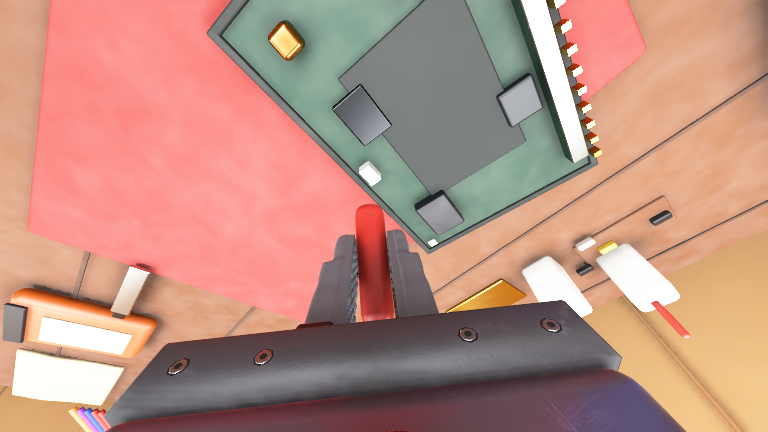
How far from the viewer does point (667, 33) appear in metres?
0.264

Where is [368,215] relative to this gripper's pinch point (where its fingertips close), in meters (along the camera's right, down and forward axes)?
(-0.002, -0.019, -0.003)

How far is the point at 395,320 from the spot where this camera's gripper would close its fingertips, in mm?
90

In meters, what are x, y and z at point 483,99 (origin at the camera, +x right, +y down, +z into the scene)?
(0.097, -0.114, 0.264)

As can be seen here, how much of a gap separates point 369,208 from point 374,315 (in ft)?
0.199

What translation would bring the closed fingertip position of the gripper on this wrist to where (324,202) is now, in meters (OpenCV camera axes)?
(-0.070, -0.036, 0.186)

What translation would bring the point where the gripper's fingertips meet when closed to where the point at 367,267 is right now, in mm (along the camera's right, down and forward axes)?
(-2, 10, -16)

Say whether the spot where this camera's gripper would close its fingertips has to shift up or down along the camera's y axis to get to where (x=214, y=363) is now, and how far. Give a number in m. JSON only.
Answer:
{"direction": "down", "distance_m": 0.017}

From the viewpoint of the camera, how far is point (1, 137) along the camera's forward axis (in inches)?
11.20

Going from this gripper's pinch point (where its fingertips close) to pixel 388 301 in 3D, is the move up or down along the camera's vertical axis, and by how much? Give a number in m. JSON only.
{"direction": "down", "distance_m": 0.026}

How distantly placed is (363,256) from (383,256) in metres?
0.011

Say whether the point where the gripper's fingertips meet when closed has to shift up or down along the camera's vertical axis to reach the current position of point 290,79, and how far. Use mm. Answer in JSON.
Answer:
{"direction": "up", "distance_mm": 143}

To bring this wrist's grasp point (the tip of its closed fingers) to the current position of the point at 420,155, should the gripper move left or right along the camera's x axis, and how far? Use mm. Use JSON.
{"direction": "right", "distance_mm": 47}

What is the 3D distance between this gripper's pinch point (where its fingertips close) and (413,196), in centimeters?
18.7

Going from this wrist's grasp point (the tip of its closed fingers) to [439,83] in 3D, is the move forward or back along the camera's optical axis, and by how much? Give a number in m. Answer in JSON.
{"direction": "forward", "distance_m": 0.089}

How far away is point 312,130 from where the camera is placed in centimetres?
27.4

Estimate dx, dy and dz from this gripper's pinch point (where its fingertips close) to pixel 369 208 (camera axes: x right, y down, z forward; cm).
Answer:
(-0.2, -2.3, -0.1)

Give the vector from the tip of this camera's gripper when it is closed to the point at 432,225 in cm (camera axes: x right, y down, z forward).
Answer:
(7.0, -0.6, 18.9)

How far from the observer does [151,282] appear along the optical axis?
445 mm
